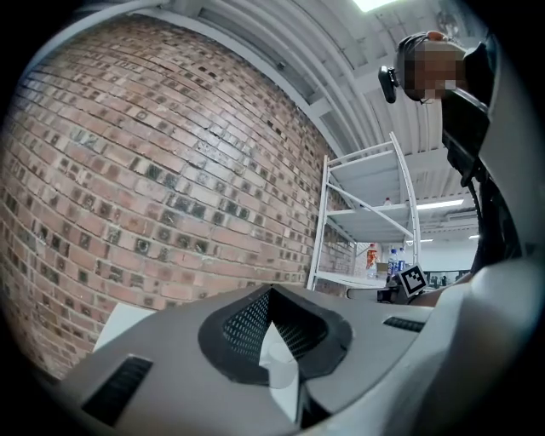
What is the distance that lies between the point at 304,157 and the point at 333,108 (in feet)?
2.83

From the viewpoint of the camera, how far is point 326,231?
105.0 centimetres

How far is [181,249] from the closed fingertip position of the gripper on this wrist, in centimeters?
43.3

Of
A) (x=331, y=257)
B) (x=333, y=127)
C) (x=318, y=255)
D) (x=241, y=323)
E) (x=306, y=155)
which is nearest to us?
(x=241, y=323)

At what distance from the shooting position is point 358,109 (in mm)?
994

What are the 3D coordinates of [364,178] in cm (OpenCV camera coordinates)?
(83.4, -34.1, 98.7)

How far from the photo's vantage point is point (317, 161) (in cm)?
105.8

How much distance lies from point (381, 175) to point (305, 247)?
91.4 cm

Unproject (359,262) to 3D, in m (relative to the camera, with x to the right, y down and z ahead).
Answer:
(1.259, 0.671, 1.582)

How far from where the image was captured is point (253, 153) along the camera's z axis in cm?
62.7

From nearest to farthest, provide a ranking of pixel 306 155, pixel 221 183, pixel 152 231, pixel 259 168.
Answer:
pixel 152 231
pixel 221 183
pixel 259 168
pixel 306 155

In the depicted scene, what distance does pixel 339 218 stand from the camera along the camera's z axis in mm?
916

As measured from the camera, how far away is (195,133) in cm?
43.9

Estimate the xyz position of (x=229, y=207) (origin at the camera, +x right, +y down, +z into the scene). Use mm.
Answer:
(-180, -37, 524)

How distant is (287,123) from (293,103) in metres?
0.36

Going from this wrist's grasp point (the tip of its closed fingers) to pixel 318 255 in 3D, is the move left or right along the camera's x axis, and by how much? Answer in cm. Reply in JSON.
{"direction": "right", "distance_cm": 30.9}

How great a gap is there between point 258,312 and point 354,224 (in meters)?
1.11

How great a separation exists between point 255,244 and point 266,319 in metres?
0.51

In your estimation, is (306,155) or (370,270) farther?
(306,155)

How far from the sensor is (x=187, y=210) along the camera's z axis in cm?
41.6

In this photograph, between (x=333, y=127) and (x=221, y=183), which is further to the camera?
(x=333, y=127)

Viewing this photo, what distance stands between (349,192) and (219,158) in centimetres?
127.6

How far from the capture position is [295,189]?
812mm

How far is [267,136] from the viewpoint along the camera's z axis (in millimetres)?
704

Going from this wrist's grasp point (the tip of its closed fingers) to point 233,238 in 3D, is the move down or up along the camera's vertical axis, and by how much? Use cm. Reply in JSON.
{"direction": "down", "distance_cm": 4.2}

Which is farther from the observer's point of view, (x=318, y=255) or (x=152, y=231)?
(x=318, y=255)

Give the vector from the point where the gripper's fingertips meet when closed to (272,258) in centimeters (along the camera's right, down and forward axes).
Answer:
(-0.9, 16.5, 53.2)
